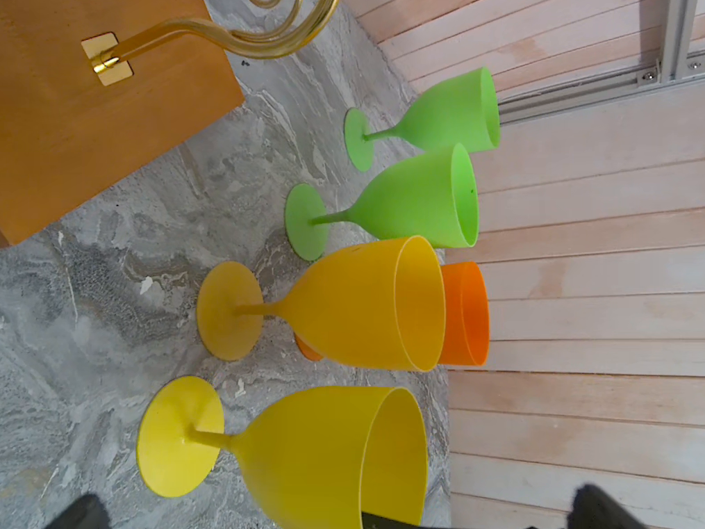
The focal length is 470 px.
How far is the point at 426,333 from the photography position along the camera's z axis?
12.68 inches

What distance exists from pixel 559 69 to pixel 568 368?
1.516 ft

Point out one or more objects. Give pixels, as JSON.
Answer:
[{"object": "yellow wine glass", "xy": [319, 469]}, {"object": "amber glass", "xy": [355, 303]}]

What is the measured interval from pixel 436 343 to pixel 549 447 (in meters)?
0.591

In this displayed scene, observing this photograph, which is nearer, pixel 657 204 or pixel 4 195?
pixel 4 195

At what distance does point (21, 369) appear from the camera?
24.1 centimetres

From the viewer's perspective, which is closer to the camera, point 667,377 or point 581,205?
point 667,377

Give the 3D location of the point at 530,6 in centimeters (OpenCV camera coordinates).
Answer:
(24.2, -33.0, 63.1)

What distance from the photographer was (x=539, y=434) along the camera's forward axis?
797 mm

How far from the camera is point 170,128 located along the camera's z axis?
30.6cm

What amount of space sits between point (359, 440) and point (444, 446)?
1.986ft

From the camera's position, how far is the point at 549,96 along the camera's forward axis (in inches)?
32.19

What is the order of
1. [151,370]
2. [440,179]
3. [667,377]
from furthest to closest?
[667,377] > [440,179] > [151,370]

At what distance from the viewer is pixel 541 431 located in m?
0.796

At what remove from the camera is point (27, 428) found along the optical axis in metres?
0.242

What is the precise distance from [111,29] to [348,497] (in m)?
0.276

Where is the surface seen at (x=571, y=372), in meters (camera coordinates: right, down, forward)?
(0.358, 0.165, 0.785)

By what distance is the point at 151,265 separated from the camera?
1.019 feet
